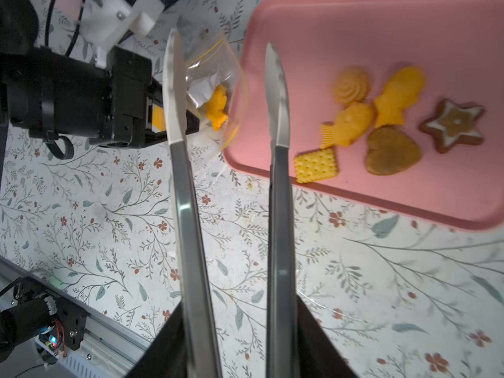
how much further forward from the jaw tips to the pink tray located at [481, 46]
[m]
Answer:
0.183 meters.
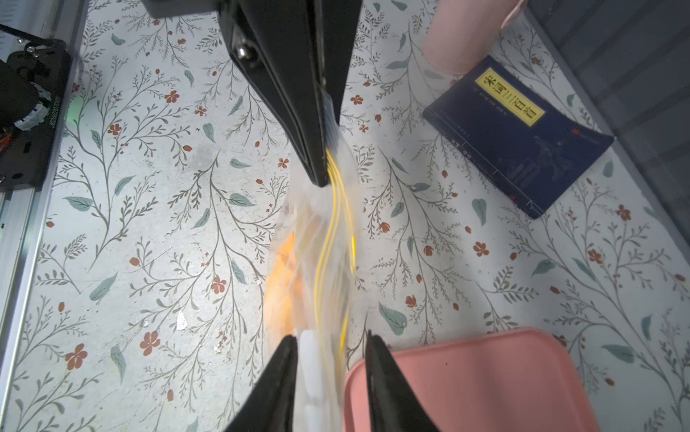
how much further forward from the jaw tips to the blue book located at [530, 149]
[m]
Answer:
0.236 meters.
